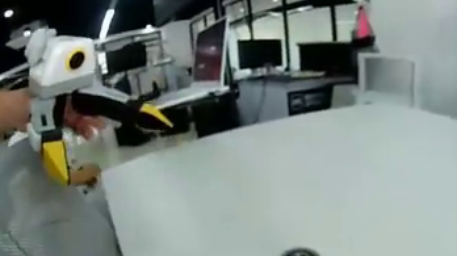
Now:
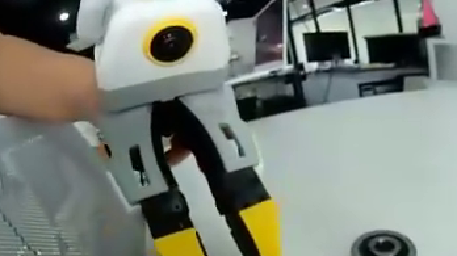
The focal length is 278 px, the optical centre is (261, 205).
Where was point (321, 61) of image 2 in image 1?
[253, 68]
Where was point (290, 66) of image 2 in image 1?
[227, 87]
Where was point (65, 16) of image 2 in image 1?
[9, 13]
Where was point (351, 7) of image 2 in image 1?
[287, 12]
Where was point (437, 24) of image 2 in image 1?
[371, 36]
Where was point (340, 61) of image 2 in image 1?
[272, 68]
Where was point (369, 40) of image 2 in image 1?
[302, 46]
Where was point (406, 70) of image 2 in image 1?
[336, 79]
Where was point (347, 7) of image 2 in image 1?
[283, 12]
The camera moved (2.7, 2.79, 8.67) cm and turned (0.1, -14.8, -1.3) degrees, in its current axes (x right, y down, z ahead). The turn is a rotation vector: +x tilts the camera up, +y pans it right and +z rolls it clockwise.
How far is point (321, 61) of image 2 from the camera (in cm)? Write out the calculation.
Match in image 1: (253, 68)
Lens distortion: too large to triangulate
Depth ≈ 226.8 cm
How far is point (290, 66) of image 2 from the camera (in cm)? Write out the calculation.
Match in image 1: (227, 87)
Lens distortion: too large to triangulate
Depth ≈ 69.3 cm
